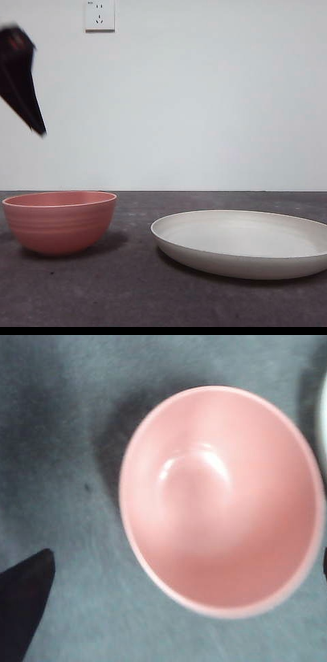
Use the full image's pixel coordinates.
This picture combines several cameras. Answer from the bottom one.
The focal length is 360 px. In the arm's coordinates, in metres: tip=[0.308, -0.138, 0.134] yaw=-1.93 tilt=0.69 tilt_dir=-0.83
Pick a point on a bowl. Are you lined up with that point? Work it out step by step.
Bowl: pixel (221, 500)
Going straight down, the gripper lands at: (150, 559)
Gap right in the picture ≈ 0.059 m
Gap up in the picture ≈ 0.038 m
Picture right, in the arm's axes = (cos(yaw), sin(yaw)) = (cos(-1.93), sin(-1.93)) = (-0.352, -0.936)
Picture up, in the arm's axes = (-sin(yaw), cos(yaw)) = (0.936, -0.352)
Move = gap right * picture right + gap up * picture up = 0.059 * (-0.352, -0.936) + 0.038 * (0.936, -0.352) = (0.015, -0.069) m
New position = tip + move = (0.308, -0.138) + (0.015, -0.069) = (0.323, -0.207) m
Length of the move = sqrt(0.015^2 + (-0.069)^2) = 0.071 m
Lined up (within 0.02 m)? 0.071 >= 0.02, so no
